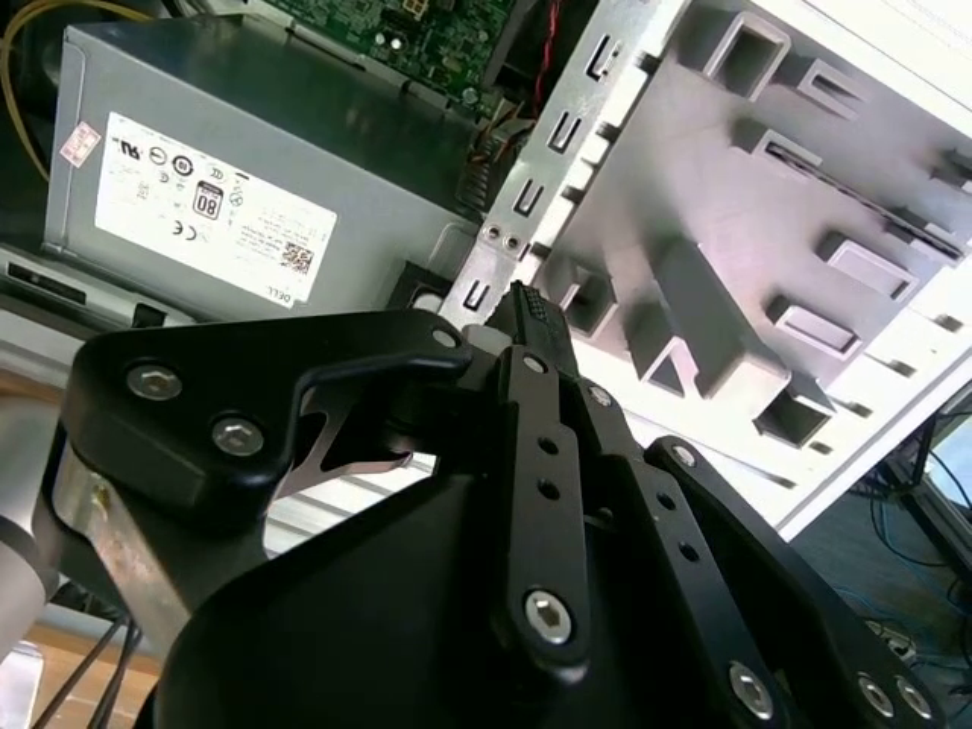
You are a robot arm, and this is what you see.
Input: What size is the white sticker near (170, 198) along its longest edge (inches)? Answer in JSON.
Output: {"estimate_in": 3.0}
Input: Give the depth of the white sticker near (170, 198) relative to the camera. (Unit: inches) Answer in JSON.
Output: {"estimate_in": 8.0}
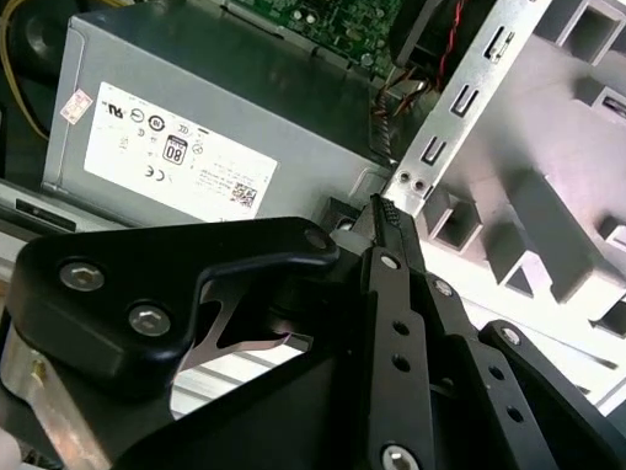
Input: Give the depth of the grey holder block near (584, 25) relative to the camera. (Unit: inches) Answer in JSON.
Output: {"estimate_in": 11.7}
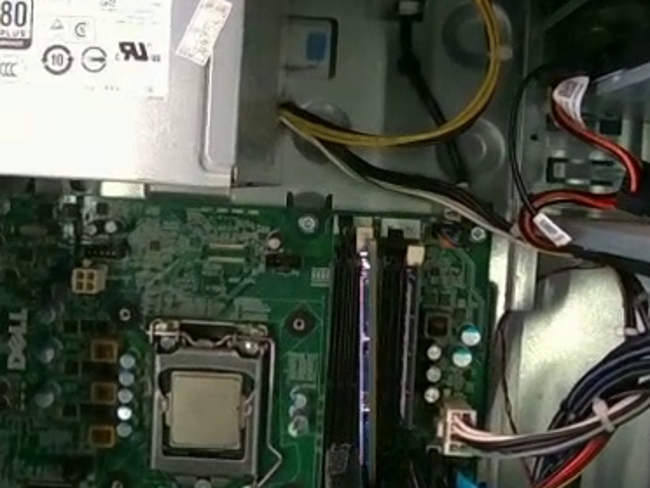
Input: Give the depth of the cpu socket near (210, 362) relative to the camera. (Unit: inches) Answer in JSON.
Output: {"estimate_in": 11.5}
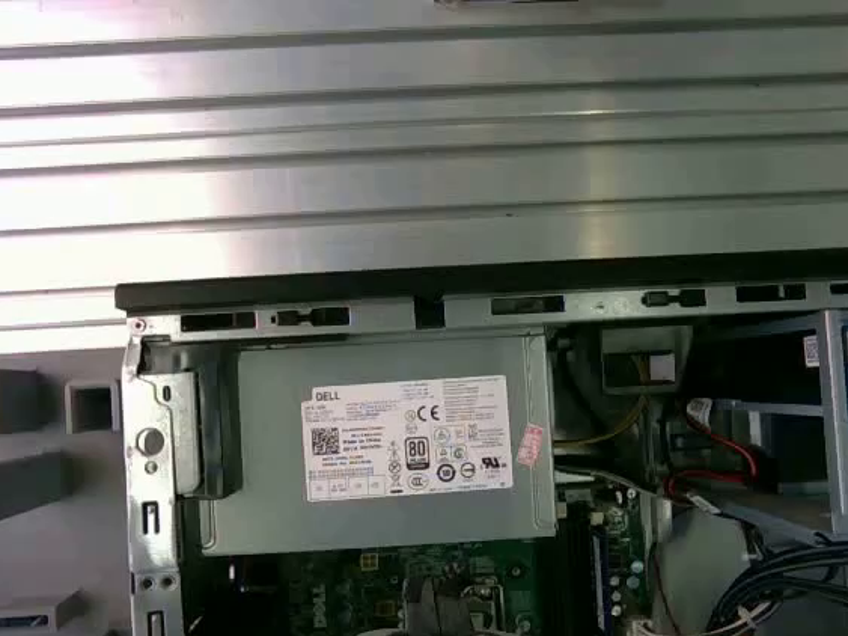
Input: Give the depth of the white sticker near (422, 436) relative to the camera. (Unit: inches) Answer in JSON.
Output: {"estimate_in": 8.8}
